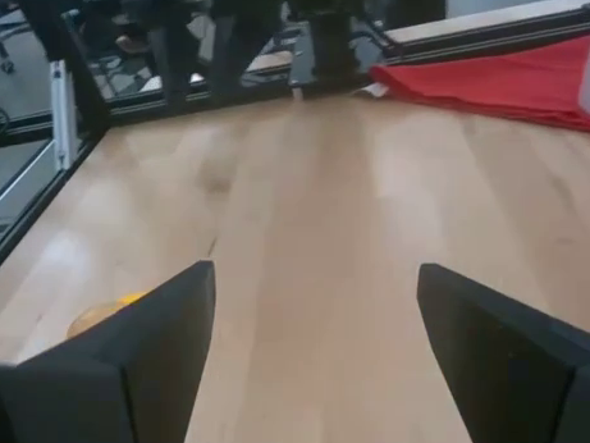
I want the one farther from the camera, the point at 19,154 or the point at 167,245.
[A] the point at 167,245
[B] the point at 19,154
B
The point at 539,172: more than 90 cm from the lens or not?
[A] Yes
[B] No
B
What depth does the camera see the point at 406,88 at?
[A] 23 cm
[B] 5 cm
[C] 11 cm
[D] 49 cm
D
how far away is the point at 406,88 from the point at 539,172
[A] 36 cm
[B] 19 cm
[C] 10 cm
B
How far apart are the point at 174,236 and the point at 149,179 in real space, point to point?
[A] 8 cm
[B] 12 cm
B
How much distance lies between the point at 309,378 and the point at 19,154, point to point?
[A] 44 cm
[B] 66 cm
B
